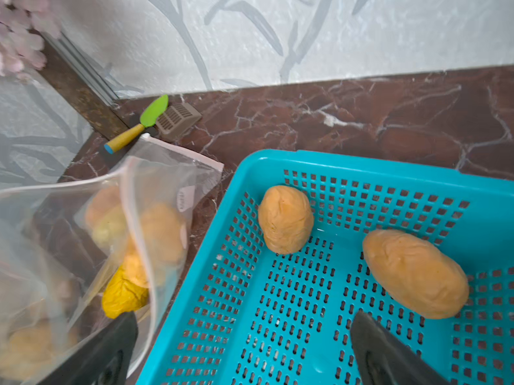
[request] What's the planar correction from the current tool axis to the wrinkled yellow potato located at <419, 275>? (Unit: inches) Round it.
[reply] The gripper should go 6 in right and 2 in down.
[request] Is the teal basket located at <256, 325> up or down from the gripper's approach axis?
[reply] To aim directly at the teal basket located at <256, 325>, the end effector must shift, in its own frame, down.
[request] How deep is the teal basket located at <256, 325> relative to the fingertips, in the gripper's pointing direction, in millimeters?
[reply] Roughly 114 mm.
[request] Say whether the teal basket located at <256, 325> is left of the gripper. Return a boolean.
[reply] False
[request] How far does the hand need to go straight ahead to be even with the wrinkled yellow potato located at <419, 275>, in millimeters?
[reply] It's 83 mm.
